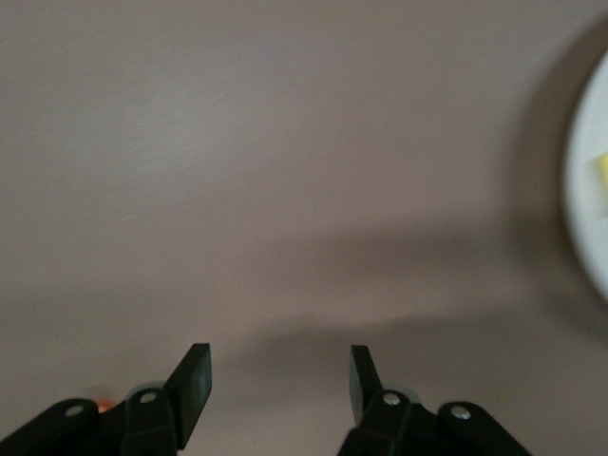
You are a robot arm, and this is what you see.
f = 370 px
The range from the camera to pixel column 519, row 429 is 0.22 meters.
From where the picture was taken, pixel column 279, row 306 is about 0.22 meters away.
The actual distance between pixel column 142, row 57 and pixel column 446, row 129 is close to 0.17 meters.
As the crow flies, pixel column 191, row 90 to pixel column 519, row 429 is 0.28 meters.
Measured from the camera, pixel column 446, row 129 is 0.20 meters away.
